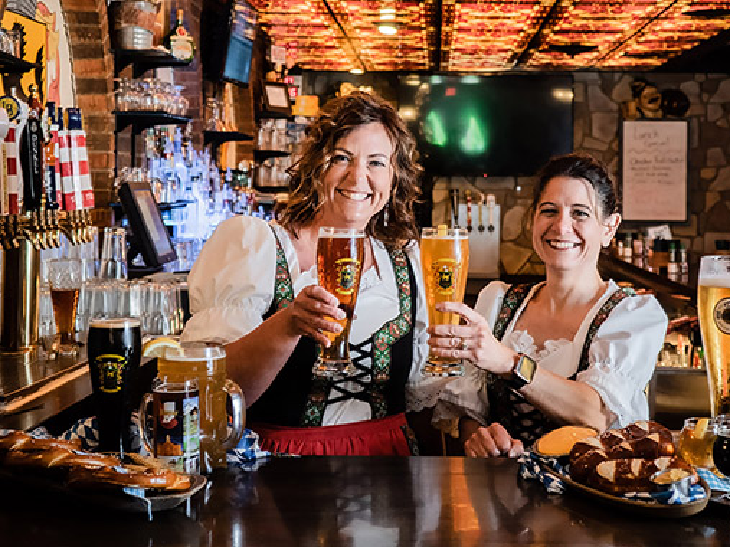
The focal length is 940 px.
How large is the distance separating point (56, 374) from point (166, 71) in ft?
10.8

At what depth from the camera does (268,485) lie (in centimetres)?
136

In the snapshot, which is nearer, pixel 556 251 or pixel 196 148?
pixel 556 251

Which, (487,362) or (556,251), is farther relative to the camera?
(556,251)

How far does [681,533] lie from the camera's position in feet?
3.78

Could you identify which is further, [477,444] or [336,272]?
[477,444]

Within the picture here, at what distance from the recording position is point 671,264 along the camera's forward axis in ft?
21.2

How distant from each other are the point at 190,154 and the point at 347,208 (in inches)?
129

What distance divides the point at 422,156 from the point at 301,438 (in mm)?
7626

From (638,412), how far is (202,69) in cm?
459

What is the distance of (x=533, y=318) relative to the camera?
224 cm

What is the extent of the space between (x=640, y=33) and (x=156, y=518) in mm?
7142

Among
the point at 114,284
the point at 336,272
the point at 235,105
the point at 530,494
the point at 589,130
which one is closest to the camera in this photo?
the point at 530,494

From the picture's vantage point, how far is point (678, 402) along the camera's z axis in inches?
108

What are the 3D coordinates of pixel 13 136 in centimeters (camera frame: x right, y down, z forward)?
(-103, -40, 281)

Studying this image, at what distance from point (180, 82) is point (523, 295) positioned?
12.8 ft

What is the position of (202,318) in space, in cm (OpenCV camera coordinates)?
(-37, 10, 214)

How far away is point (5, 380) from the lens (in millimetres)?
2353

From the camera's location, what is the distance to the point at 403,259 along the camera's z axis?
229 cm

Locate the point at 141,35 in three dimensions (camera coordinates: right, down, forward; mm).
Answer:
(-1026, -1097, 4373)

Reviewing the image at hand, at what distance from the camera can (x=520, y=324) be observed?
2245 mm

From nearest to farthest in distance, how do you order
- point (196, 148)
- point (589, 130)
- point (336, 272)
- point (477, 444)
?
1. point (336, 272)
2. point (477, 444)
3. point (196, 148)
4. point (589, 130)

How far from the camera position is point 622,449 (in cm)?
134
